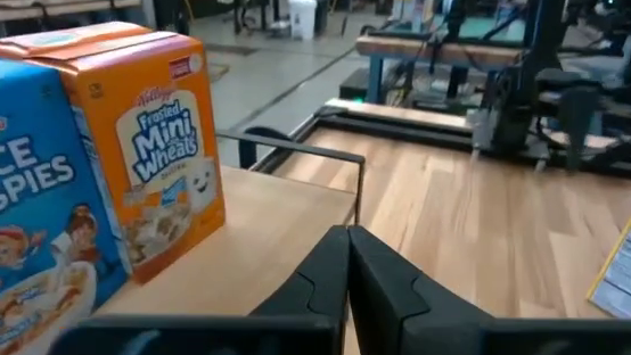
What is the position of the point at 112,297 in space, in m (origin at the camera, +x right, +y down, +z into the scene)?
(-0.111, 0.066, 0.200)

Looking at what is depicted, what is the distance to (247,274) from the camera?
8.54 inches

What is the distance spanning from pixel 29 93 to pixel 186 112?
7.1 centimetres

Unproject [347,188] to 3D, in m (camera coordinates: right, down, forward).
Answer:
(0.051, 0.017, 0.583)

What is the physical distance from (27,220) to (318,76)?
4.32 meters

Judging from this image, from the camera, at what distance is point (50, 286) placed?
0.539 ft

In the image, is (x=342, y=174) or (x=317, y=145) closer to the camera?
(x=342, y=174)

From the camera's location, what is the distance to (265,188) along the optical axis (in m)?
0.30

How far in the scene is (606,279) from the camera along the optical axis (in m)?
0.37

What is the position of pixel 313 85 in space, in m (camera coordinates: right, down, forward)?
(-0.020, -0.992, 3.999)

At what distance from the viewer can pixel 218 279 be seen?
0.21m

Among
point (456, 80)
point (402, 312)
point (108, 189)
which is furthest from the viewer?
point (456, 80)

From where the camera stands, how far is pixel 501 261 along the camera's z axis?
44.4 cm

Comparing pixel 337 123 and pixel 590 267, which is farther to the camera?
pixel 337 123

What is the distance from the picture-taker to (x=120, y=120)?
0.17 meters

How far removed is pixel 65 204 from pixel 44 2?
3.92 m

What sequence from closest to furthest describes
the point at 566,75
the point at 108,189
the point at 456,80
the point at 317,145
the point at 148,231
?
the point at 108,189, the point at 148,231, the point at 566,75, the point at 317,145, the point at 456,80

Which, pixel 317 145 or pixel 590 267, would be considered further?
pixel 317 145

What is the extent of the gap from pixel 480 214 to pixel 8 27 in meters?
4.00

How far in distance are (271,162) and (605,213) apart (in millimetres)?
514

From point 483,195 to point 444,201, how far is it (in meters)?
0.07

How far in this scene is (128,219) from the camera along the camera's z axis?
0.19 metres

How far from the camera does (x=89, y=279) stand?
0.18 m
